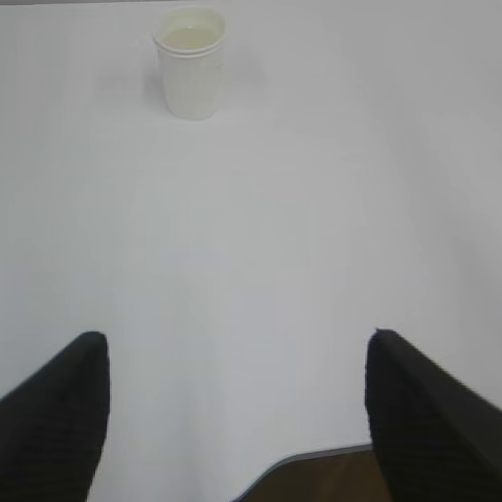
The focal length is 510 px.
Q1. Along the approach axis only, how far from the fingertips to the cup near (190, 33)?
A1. 43.3cm

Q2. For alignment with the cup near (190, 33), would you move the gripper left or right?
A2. left

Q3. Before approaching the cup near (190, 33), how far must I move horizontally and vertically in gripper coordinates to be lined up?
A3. left by 4.2cm, up by 7.4cm

